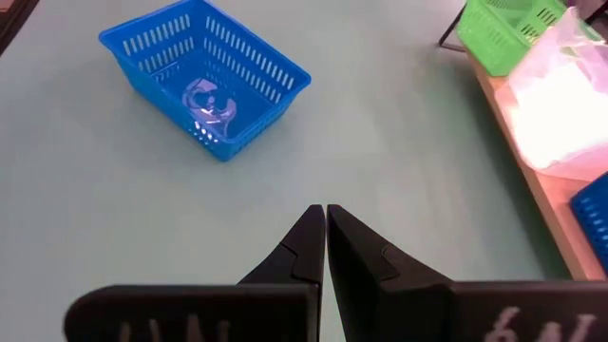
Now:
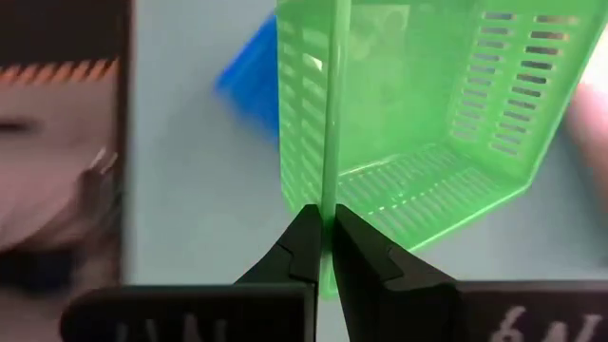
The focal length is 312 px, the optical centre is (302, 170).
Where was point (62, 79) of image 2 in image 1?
out of view
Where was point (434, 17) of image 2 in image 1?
out of view
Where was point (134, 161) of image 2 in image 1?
out of view
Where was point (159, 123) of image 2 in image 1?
[14, 83]
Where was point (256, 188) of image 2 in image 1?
[112, 176]
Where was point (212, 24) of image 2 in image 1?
[129, 14]
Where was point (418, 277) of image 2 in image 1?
on the gripper
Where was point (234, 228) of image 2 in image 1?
[59, 219]
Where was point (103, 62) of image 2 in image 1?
out of view
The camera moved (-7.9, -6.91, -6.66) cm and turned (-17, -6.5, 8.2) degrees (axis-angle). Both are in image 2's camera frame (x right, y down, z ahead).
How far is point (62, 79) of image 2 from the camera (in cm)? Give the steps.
Match in image 1: out of view, so can't triangulate
Depth by eye ≈ 33.5 cm
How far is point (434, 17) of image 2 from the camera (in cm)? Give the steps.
Match in image 1: out of view, so can't triangulate
Depth by eye ≈ 19.4 cm
